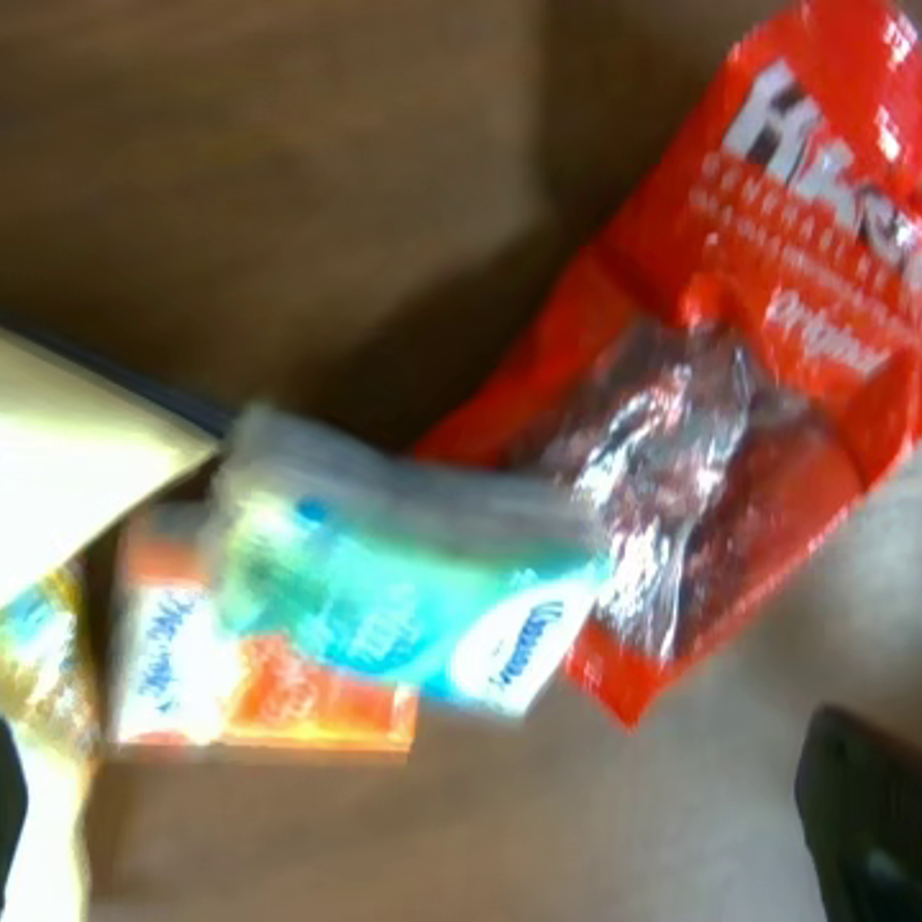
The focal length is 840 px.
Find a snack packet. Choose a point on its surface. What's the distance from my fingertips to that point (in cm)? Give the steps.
Where the fingertips would meet: pixel (408, 757), depth: about 9.5 cm
Snack packet: pixel (838, 259), depth: about 18.0 cm
Ahead = object depth - fingertip depth = 18.0 - 9.5 = 8.5 cm
Right of the fingertips: about 9.3 cm
Down from the fingertips: about -7.8 cm
Total distance = sqrt(ahead^2 + right^2 + down^2) = sqrt(8.5^2 + 9.3^2 + (-7.8)^2) = 14.8 cm
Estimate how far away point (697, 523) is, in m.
0.203
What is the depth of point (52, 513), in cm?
16.4
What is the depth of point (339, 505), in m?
0.148
